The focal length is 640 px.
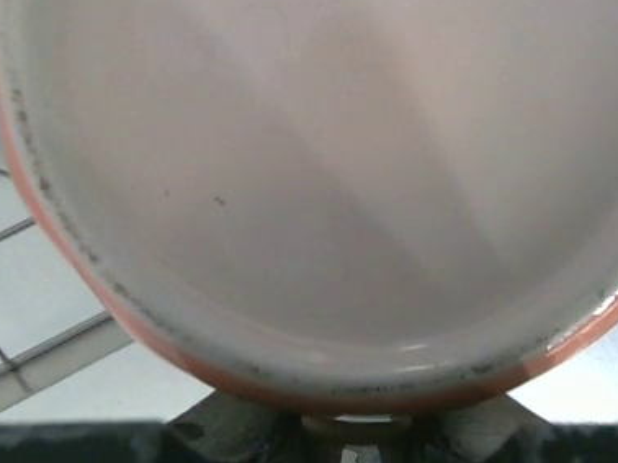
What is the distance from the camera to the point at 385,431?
0.093 meters

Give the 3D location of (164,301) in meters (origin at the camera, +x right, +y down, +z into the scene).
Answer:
(-0.015, 0.007, 0.067)

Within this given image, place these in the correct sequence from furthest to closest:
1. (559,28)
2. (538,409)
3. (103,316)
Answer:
(538,409) > (103,316) > (559,28)

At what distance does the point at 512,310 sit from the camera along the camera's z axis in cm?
6.2

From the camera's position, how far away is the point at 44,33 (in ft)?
0.210

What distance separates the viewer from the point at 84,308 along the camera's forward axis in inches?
9.90

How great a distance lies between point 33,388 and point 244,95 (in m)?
0.229

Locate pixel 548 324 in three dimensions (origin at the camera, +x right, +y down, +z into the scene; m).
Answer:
(0.024, 0.009, 0.061)

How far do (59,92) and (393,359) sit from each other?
4.2 centimetres

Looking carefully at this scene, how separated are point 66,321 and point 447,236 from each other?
0.719 feet

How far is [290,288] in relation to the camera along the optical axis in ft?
0.214

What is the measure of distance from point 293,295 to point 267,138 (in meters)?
0.016

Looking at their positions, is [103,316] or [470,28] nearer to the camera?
[470,28]

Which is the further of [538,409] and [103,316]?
[538,409]

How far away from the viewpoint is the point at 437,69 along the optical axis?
60 millimetres

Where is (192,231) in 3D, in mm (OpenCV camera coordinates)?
(-12, 0, 66)

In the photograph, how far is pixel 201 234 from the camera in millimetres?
66

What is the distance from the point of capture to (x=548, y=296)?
0.061 meters

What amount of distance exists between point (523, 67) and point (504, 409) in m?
0.044

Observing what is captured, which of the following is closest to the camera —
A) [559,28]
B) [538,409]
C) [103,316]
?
[559,28]

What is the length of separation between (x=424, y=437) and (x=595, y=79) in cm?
4.2

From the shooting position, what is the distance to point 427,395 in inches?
2.55

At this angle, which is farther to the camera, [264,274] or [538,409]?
[538,409]
